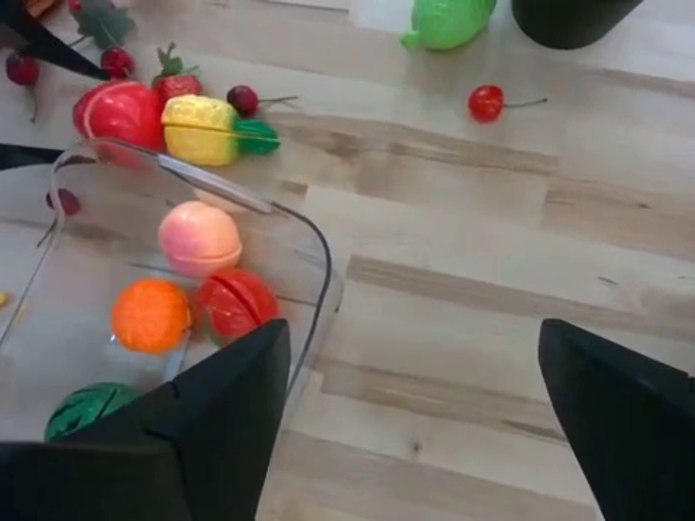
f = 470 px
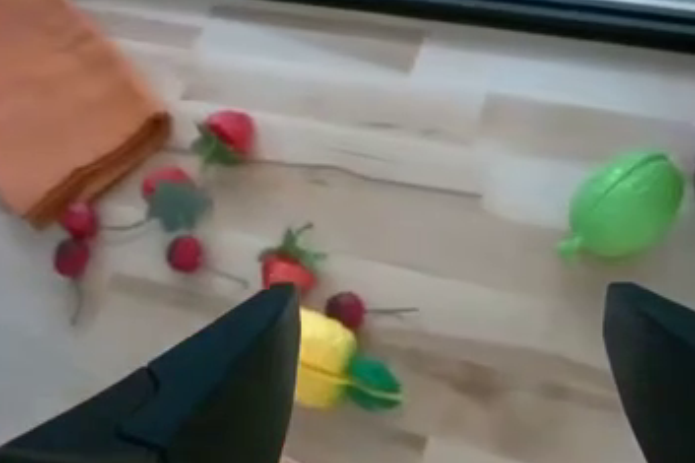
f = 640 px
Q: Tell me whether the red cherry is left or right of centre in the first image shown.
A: Right
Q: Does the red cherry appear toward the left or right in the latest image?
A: Left
